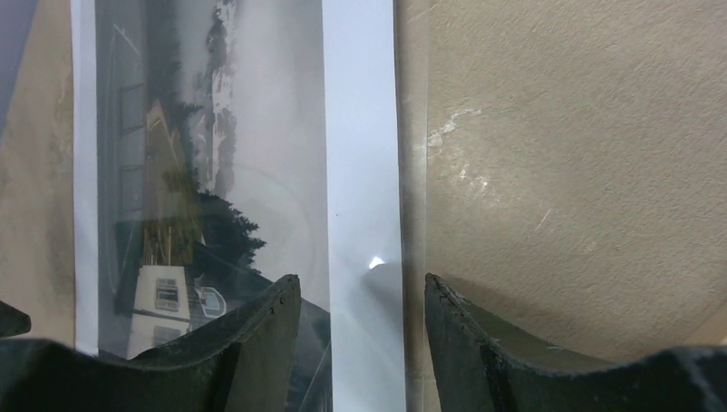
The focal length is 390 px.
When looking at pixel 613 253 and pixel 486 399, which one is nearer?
pixel 486 399

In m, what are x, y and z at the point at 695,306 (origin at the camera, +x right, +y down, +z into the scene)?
(0.094, 0.028, 0.109)

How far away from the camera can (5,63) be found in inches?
16.02

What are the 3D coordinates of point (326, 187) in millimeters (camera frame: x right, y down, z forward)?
(-17, -8, 178)

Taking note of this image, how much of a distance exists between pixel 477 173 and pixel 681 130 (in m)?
0.060

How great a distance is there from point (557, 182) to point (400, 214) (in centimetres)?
5.8

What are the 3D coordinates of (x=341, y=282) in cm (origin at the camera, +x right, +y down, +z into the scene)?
(-1.0, 3.4, 17.2)

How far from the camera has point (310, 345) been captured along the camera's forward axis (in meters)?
0.181

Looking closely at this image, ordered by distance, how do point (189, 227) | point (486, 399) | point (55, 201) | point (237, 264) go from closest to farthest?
point (486, 399) < point (237, 264) < point (189, 227) < point (55, 201)

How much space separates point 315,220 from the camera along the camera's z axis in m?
0.181

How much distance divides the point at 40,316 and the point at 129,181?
20.5 centimetres

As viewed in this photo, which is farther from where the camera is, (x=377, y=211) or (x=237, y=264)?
(x=237, y=264)

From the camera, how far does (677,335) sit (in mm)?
111

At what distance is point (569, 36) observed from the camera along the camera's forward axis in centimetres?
13.0

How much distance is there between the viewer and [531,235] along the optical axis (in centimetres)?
13.4

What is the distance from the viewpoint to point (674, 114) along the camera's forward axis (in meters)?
0.114

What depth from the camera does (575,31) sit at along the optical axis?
0.425 ft

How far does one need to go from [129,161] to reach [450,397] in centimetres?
26.8

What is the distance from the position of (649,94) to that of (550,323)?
0.254ft

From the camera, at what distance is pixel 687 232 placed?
111 mm

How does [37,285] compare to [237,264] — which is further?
[37,285]

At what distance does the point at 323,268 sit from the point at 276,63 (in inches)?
4.10

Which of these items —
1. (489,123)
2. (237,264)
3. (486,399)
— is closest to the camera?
(486,399)
